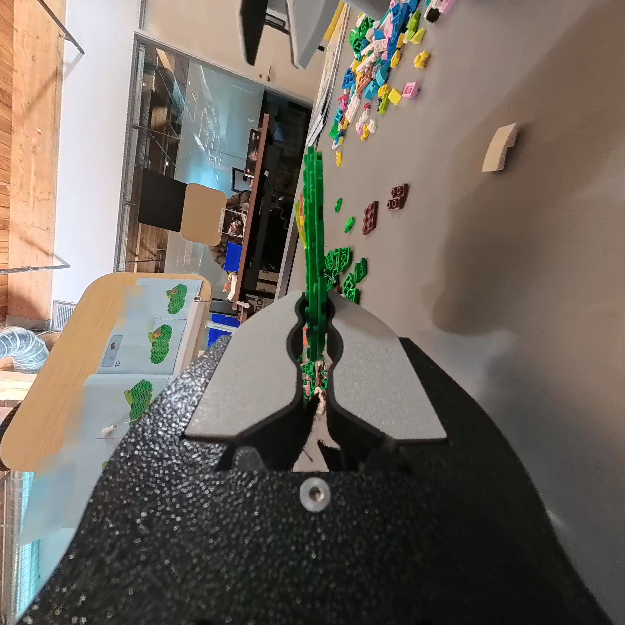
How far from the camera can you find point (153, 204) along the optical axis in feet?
4.808

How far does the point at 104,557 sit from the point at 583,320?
0.408 ft

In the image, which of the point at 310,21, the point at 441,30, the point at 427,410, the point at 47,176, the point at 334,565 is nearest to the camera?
the point at 334,565

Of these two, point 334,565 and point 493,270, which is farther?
point 493,270

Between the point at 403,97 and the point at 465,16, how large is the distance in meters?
0.058

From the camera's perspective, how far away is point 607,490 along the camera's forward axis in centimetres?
6.6

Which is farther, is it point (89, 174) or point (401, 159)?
point (89, 174)

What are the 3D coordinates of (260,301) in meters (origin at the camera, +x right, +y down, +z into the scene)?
(-0.736, -0.155, 3.715)

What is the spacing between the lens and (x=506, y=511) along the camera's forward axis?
0.051 meters

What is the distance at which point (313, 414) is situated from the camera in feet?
0.882

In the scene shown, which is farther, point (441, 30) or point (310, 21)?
point (441, 30)

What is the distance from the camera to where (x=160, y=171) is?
11.308 ft

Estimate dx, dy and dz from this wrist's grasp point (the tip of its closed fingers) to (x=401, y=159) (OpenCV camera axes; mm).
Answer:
(65, -104, 50)

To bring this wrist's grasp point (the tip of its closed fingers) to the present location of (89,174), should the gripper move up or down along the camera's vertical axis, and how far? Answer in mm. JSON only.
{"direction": "up", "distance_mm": 1662}

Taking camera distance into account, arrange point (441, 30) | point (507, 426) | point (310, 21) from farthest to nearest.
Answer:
point (441, 30) → point (310, 21) → point (507, 426)

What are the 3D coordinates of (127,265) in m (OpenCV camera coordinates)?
(-2.576, -0.650, 3.650)

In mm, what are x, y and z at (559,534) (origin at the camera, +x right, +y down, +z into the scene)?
(69, 63, 74)

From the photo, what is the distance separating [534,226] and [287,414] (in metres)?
0.107

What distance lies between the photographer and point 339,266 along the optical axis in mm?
259

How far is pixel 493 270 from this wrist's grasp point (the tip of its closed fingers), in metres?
0.083

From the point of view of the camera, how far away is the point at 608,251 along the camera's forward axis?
0.074 m

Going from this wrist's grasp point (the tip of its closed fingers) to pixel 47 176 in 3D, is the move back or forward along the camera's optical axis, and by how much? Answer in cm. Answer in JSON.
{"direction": "forward", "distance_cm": 287.3}

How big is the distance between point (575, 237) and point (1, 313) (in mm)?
4843

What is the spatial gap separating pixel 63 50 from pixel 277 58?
236.4 cm

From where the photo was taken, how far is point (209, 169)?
11.643 feet

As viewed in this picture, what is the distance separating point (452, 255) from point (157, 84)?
4596mm

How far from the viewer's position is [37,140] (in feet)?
9.601
